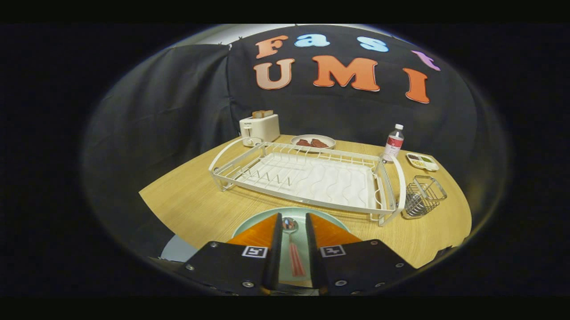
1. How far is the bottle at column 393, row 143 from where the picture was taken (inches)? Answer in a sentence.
The bottle at column 393, row 143 has a depth from the camera of 17.3 in.
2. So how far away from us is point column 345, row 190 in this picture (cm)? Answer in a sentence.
From the viewpoint of this photo, point column 345, row 190 is 35.4 cm away.
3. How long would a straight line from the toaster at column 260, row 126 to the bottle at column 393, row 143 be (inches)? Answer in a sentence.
In the real scene, the toaster at column 260, row 126 and the bottle at column 393, row 143 are separated by 22.4 in, point to point.
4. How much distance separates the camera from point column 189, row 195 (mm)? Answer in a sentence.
The camera sees point column 189, row 195 at a depth of 329 mm.
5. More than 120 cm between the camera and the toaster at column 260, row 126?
No.
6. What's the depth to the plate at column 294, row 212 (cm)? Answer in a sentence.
The plate at column 294, row 212 has a depth from the camera of 26.6 cm.
